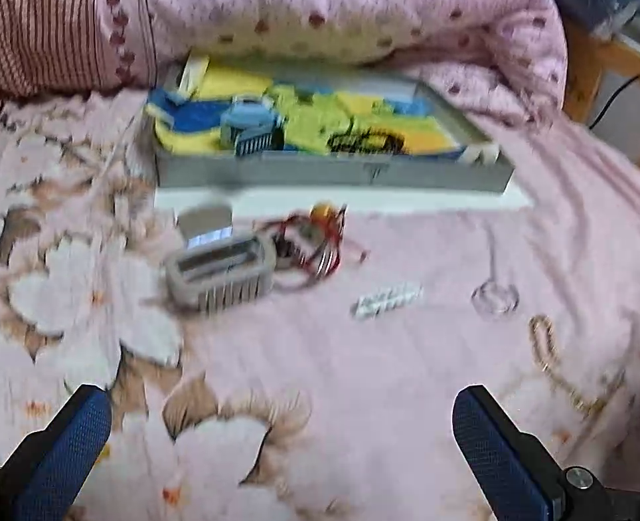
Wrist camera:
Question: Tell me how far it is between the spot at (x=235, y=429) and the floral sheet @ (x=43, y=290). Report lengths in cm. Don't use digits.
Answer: Fifteen centimetres

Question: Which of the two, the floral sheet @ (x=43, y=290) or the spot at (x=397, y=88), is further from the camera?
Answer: The spot at (x=397, y=88)

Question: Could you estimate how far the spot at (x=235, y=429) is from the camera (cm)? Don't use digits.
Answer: Seventeen centimetres

